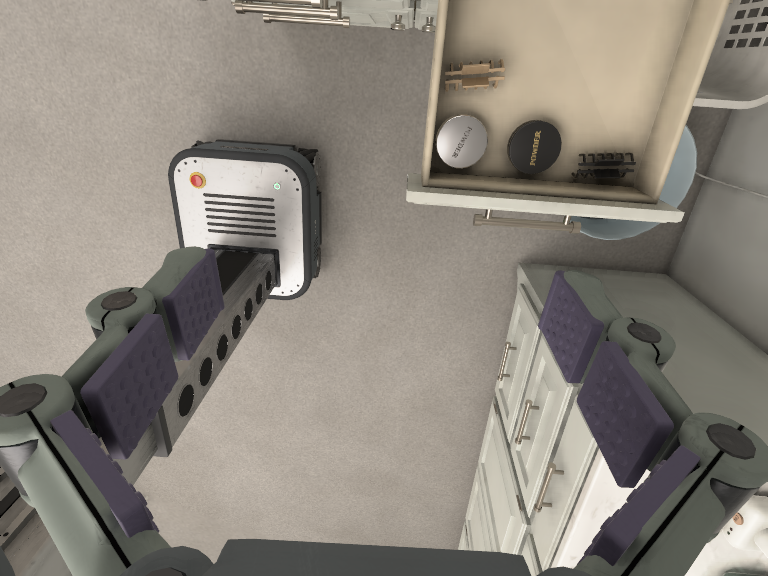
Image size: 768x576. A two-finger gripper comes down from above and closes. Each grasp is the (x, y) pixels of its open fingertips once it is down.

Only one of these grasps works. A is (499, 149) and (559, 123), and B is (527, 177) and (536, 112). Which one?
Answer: A

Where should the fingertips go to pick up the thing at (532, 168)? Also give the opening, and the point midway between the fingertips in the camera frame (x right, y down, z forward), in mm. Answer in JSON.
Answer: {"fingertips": [[500, 145], [564, 136]], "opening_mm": 87, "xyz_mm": [209, -208, 602]}

